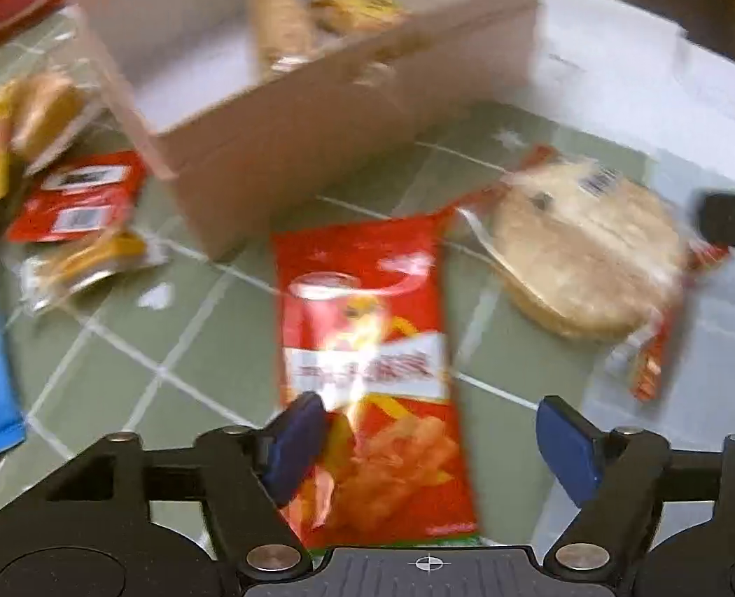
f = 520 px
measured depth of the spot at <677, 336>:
18.1 cm
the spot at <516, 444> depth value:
16.8 cm
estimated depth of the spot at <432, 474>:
15.6 cm
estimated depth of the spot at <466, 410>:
17.6 cm
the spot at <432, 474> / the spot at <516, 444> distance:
3.3 cm
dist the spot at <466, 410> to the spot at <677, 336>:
9.1 cm
